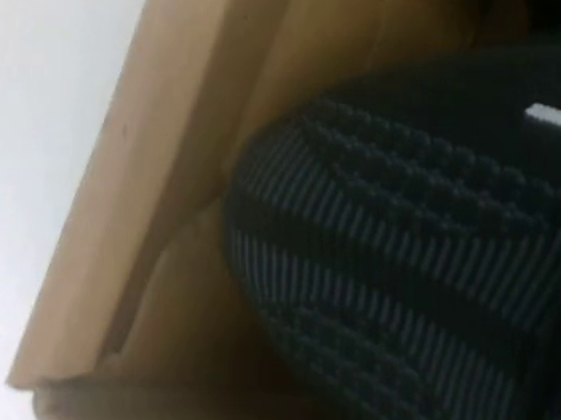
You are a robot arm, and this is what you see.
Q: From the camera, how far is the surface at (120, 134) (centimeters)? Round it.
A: 21 cm
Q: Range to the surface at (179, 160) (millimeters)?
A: 224 mm
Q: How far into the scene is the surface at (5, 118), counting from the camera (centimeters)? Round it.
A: 45 cm
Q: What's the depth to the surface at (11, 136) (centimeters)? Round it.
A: 44 cm
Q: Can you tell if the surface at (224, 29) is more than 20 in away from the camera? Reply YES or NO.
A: NO
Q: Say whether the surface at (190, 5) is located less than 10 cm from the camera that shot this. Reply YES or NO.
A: NO
